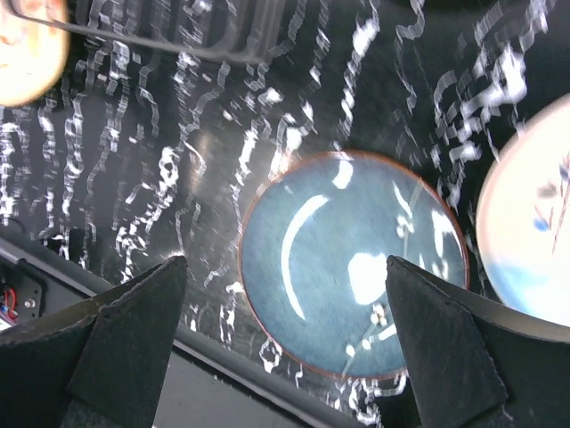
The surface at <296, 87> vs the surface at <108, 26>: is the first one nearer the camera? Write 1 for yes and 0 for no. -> 1
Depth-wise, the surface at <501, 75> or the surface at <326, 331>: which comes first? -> the surface at <501, 75>
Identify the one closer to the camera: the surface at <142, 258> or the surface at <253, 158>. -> the surface at <253, 158>
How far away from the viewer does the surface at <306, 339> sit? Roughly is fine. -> approx. 35 centimetres
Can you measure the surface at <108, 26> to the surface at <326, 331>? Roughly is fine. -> approx. 44 centimetres
